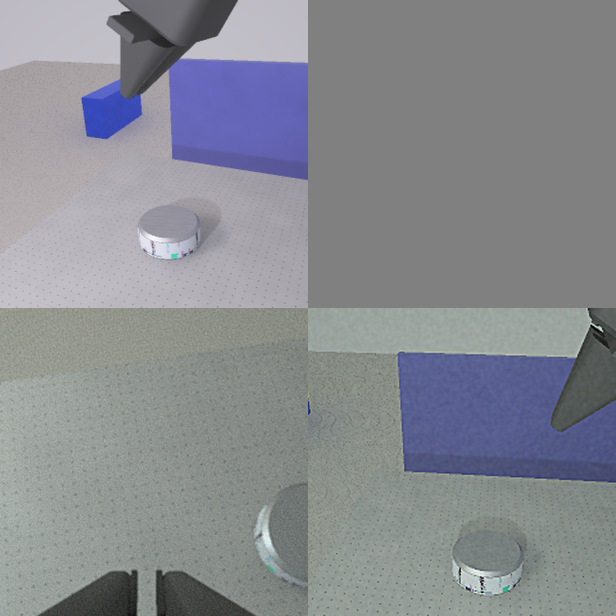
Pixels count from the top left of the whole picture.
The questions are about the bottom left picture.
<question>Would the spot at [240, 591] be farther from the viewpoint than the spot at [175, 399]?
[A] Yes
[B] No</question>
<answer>B</answer>
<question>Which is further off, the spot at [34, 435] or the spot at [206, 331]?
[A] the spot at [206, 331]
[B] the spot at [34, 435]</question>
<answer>A</answer>
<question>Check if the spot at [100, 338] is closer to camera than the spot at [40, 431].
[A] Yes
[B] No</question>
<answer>B</answer>
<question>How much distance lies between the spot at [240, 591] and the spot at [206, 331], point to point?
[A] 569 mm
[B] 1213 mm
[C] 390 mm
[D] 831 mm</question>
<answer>B</answer>
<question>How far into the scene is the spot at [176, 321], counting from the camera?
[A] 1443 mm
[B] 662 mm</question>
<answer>A</answer>
